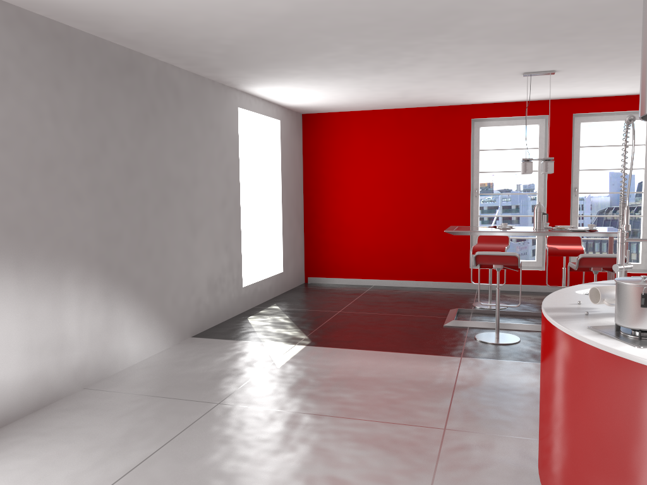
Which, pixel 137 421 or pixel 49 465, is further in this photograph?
pixel 137 421

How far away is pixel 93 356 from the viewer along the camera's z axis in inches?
166

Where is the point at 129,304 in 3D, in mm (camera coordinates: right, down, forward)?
(-1598, 512, 4610)

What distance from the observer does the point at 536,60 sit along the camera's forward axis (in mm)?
5171

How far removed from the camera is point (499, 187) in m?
7.89

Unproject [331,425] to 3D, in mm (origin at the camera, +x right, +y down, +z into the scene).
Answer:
(48, 1115, 3404)

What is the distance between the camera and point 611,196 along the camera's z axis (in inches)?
294

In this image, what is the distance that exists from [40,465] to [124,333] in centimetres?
166

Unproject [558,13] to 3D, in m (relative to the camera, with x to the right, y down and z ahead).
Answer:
(1.59, -1.55, 3.80)

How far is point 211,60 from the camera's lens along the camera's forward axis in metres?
5.00

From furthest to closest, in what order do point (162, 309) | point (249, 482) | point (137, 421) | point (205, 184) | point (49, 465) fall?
point (205, 184)
point (162, 309)
point (137, 421)
point (49, 465)
point (249, 482)

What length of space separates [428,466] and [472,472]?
0.22 metres

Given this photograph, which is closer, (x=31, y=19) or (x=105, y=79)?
(x=31, y=19)

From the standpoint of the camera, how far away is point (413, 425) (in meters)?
3.40

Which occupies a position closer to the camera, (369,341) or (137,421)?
(137,421)

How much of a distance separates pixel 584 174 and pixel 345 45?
4521 millimetres

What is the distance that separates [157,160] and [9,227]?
1.69 meters

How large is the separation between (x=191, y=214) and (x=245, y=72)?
150cm

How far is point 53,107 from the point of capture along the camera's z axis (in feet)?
12.5

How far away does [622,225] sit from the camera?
3001mm

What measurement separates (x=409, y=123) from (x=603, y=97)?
8.33 ft

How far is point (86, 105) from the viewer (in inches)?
161

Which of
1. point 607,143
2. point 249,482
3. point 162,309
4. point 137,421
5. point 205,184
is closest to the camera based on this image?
point 249,482
